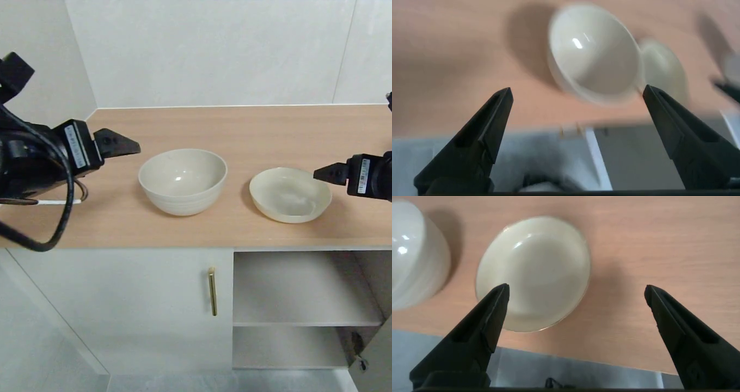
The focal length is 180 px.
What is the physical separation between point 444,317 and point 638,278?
0.258m

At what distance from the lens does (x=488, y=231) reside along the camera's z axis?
28.2cm

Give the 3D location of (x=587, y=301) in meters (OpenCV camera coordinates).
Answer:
(0.026, 0.009, 0.207)

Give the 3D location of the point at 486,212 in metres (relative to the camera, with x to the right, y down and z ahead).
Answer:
(-0.132, -0.138, 0.300)

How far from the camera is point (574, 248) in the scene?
234 millimetres

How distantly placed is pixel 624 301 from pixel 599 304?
28 mm

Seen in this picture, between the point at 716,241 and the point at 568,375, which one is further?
the point at 568,375

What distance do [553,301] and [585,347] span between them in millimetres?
65

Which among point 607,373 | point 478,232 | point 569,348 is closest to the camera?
point 569,348

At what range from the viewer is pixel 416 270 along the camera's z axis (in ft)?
0.652

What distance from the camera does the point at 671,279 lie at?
19.3cm

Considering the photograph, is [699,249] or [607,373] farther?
[607,373]

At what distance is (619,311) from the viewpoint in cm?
19.4

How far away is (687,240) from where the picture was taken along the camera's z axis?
8.07 inches

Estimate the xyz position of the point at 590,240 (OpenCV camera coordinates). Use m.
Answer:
(0.033, -0.070, 0.234)

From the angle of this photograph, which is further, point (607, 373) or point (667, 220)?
point (607, 373)

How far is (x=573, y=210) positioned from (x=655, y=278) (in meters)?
0.151

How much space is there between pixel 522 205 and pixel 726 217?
0.904 feet

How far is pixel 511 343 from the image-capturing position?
20.9cm

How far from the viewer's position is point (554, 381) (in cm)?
91.2

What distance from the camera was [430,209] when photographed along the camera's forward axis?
339mm

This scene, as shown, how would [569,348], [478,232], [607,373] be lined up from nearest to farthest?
[569,348] < [478,232] < [607,373]

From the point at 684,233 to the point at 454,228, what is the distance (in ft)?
1.140
